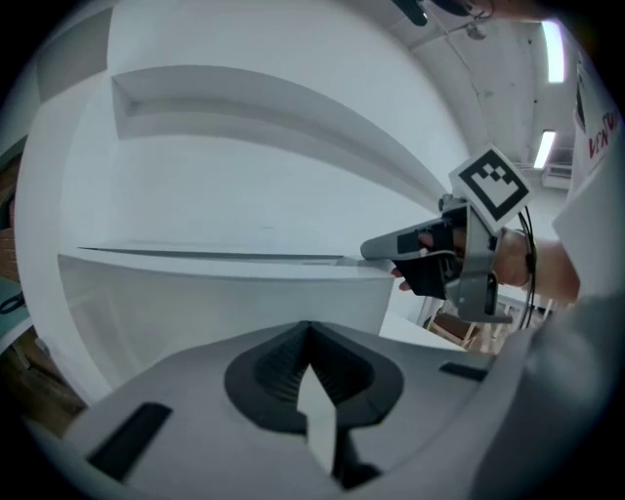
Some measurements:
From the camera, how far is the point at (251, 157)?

42.4 cm

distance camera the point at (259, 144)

42.4 cm

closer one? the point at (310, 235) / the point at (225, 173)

the point at (225, 173)

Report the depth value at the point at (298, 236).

54.8 cm

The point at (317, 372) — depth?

9.1 cm

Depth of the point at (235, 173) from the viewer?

41.2 cm

